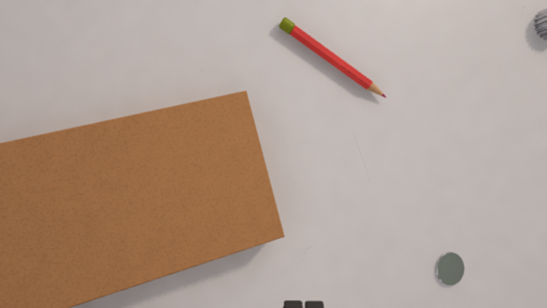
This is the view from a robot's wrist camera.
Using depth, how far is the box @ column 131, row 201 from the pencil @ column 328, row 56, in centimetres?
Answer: 16.4 cm.
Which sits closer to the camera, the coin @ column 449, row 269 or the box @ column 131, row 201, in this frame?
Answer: The box.
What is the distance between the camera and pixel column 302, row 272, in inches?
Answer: 11.3 in.
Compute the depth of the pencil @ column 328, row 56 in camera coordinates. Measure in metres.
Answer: 0.294 m.
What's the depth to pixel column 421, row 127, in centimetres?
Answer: 32.1 cm.
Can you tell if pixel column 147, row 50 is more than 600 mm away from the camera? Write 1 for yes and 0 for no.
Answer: 0
